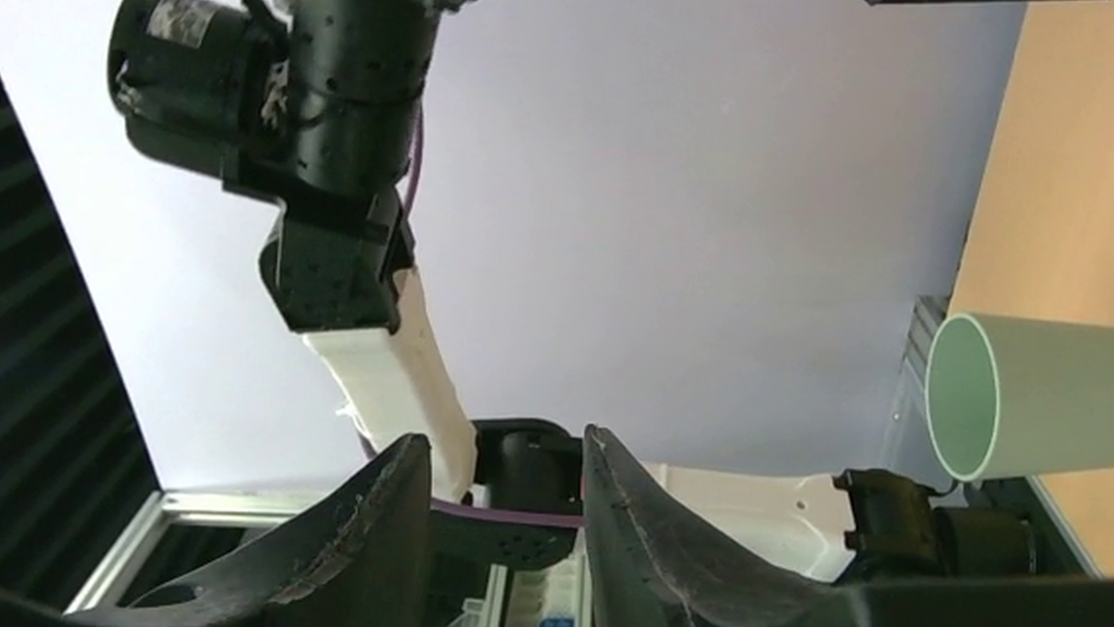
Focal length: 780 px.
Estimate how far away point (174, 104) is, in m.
0.317
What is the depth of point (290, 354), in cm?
89.3
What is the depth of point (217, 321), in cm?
87.7
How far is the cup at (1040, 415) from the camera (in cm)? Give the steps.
Real size ≈ 7.3 cm
Edges: (1040, 321), (1040, 471)
Size in pixels = 471 - 321 = 150 px
Depth = focal length * real size / size in pixels = 780 * 7.3 / 150 = 38.0 cm
